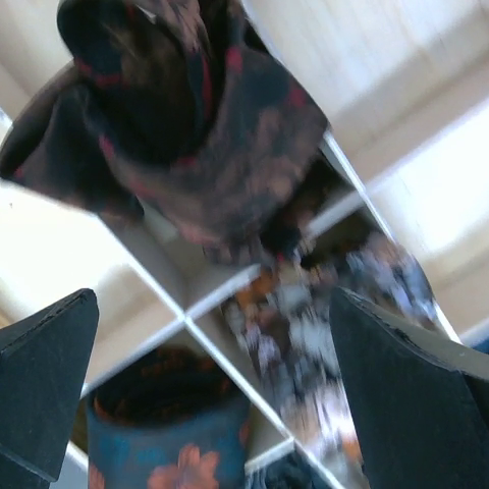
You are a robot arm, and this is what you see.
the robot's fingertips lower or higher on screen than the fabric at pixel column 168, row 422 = Higher.
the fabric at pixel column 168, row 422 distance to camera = 21.9 cm.
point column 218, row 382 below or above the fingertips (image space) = Below.
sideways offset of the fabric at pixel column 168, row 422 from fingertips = Left by 2.3 cm.
